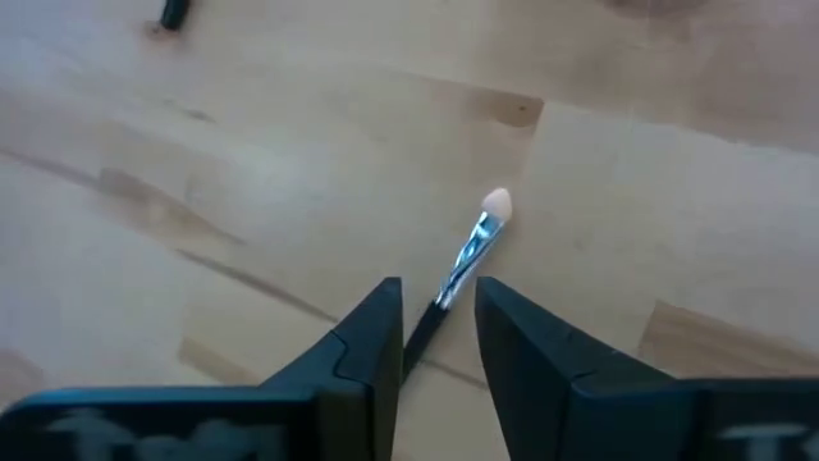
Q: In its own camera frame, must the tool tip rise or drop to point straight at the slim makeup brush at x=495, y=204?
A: Up.
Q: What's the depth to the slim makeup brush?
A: ~4.9 inches.
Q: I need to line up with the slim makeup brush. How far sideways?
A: Right 0.6 inches.
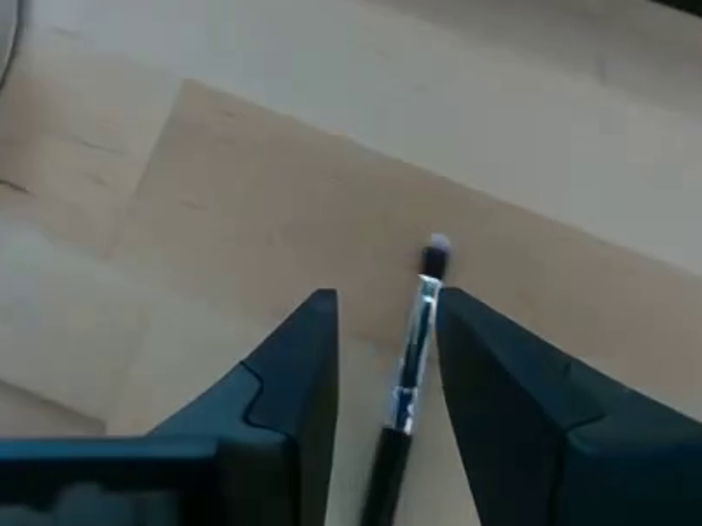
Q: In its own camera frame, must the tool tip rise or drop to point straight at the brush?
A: Down.
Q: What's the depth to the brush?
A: ~4.7 inches.
